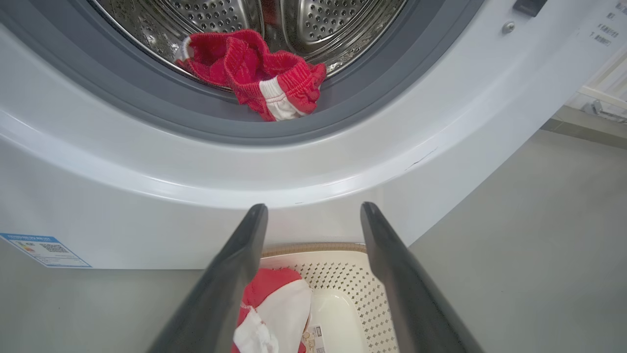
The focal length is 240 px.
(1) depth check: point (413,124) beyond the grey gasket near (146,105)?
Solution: yep
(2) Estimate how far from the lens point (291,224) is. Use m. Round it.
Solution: about 0.32 metres
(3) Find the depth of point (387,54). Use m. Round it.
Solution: about 0.20 metres
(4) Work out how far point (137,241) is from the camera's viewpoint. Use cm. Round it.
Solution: about 31 centimetres
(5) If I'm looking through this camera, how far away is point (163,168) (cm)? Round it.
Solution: about 24 centimetres
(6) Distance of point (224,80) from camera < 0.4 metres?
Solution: yep
